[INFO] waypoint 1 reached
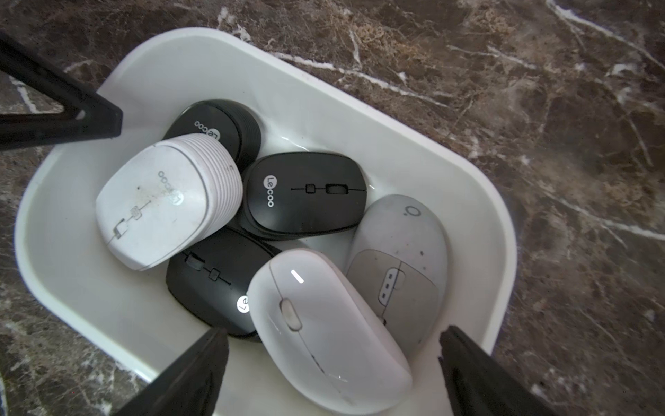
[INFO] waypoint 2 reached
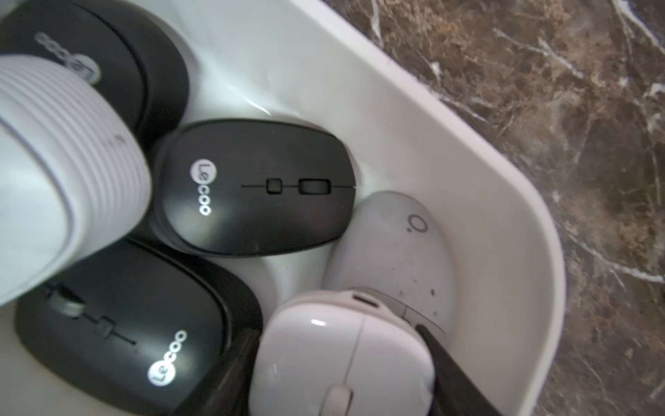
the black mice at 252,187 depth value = 9.9 centimetres
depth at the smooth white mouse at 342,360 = 6.4 centimetres
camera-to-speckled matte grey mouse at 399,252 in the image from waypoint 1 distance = 14.5 centimetres
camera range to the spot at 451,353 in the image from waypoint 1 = 8.6 centimetres
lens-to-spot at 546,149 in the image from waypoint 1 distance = 20.1 centimetres
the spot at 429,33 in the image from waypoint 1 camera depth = 22.1 centimetres
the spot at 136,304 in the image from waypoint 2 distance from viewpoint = 9.1 centimetres
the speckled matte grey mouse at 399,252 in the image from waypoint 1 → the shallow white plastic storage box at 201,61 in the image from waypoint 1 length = 17.9 centimetres
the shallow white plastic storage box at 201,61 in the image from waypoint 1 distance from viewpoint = 16.1 centimetres
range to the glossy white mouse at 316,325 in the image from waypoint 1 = 11.7 centimetres
